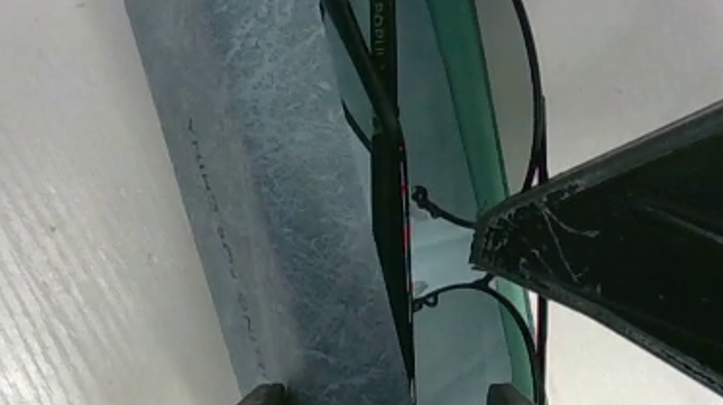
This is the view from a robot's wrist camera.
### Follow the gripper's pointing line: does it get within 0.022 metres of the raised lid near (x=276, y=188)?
no

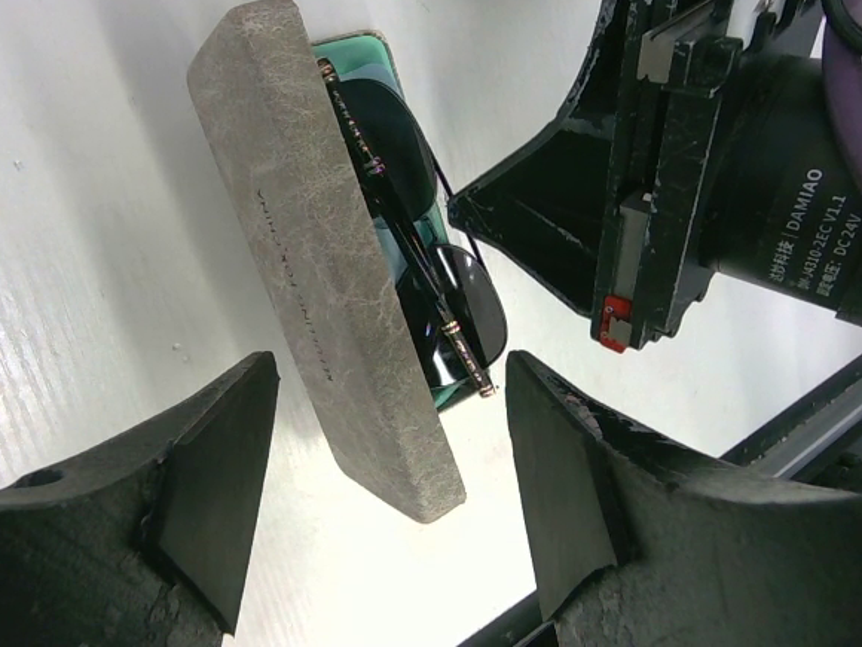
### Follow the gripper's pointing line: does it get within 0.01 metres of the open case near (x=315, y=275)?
no

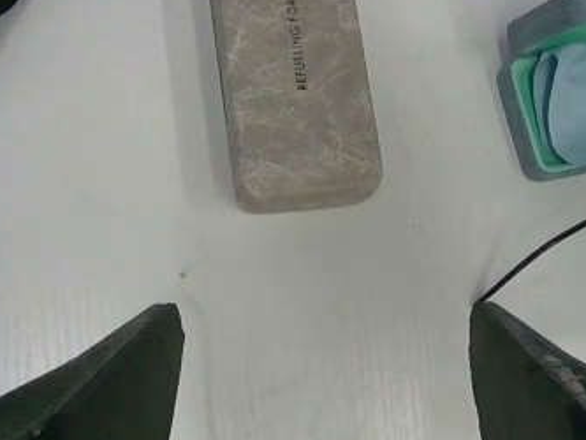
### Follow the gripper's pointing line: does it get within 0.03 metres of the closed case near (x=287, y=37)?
no

